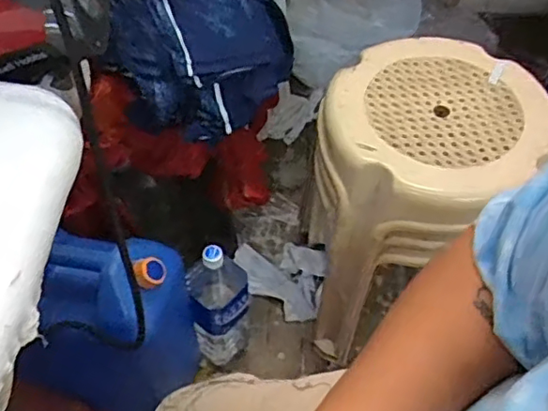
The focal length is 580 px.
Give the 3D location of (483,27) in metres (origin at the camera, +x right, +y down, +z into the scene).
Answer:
(0.562, -0.476, 1.564)

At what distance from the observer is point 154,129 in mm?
861

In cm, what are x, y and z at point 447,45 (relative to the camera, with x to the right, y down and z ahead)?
(26.1, -24.1, 88.0)

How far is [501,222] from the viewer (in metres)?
0.341

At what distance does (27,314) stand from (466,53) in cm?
71.7

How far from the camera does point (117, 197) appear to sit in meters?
1.061

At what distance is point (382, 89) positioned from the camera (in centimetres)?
83.0

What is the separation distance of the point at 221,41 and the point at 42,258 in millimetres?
456

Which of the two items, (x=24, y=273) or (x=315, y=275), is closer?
(x=24, y=273)

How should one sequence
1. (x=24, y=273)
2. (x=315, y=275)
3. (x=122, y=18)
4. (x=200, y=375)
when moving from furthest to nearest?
(x=315, y=275), (x=200, y=375), (x=122, y=18), (x=24, y=273)

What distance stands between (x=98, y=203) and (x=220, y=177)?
23.2 centimetres

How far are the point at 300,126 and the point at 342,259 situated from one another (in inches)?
27.69

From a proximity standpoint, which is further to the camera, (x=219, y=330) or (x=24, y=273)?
(x=219, y=330)

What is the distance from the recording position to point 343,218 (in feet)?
2.630

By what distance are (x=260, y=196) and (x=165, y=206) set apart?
192 mm

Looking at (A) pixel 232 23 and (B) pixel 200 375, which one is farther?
(B) pixel 200 375

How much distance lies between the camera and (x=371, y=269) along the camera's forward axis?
32.60 inches

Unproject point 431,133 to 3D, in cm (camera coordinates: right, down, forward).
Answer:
(21.0, -9.6, 77.8)

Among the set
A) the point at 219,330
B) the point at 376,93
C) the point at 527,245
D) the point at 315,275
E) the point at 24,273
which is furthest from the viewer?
the point at 315,275

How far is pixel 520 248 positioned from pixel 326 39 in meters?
1.225

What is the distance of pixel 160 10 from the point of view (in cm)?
73.7

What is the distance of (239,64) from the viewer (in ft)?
2.655

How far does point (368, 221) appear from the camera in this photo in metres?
0.778
